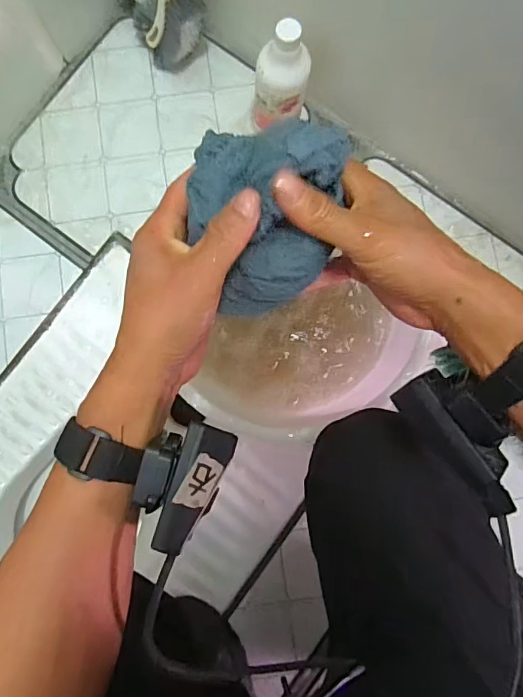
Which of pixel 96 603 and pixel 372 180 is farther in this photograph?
pixel 372 180

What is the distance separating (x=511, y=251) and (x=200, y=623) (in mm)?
662

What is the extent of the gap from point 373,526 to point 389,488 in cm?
3.5

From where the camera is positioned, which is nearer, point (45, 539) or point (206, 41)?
point (45, 539)

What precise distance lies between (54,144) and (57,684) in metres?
0.688

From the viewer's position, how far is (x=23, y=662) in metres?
0.240

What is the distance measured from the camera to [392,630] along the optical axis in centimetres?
37.1

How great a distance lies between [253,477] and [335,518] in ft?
0.837

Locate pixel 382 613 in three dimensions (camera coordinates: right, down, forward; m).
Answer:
(0.092, 0.202, 0.379)

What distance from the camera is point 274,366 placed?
1.811 ft

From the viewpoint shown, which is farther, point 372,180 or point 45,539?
point 372,180

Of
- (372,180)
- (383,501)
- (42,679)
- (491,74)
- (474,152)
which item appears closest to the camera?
(42,679)

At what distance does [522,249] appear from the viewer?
682mm

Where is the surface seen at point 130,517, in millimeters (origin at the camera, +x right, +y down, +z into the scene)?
(-77, 99, 281)

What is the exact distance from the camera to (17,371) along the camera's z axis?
0.671m

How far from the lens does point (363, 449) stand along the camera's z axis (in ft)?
1.393

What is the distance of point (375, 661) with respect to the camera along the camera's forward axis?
37.0 centimetres

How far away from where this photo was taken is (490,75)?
23.45 inches

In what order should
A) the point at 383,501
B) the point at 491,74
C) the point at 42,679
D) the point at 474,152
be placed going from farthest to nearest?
the point at 474,152
the point at 491,74
the point at 383,501
the point at 42,679

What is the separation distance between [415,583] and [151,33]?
2.396ft

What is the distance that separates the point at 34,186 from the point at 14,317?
0.199 m

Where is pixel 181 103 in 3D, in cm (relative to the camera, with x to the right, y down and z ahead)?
(-12.2, -37.2, 69.4)

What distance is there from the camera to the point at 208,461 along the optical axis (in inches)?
10.51
